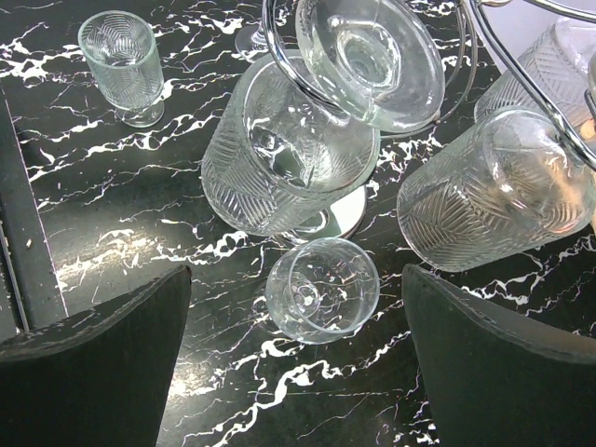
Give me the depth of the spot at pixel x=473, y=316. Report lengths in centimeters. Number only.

9.1

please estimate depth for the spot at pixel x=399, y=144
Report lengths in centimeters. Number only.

52.1

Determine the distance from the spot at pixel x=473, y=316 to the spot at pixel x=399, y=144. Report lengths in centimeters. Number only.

46.3

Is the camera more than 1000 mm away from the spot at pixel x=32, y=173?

nope

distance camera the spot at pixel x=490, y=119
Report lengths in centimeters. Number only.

16.8

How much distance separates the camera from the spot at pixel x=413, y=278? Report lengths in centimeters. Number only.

13.2

